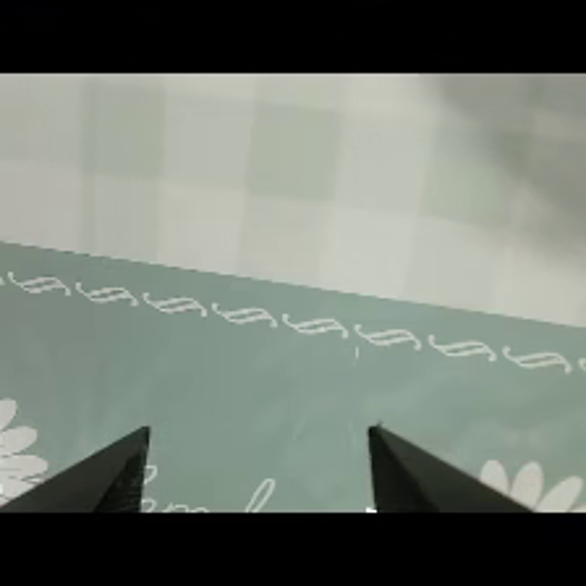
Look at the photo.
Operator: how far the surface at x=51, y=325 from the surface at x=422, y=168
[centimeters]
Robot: 20.1 cm
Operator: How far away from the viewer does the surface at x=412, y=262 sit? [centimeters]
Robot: 28.2 cm
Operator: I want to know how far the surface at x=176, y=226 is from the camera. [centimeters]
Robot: 29.2 cm
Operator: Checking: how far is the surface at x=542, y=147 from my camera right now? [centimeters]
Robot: 26.1 cm
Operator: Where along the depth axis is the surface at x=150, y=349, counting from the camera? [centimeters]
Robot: 31.3 cm
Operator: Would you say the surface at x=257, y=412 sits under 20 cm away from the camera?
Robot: no
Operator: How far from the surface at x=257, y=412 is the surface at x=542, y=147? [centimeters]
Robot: 18.2 cm
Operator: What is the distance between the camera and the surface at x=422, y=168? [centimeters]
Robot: 26.9 cm
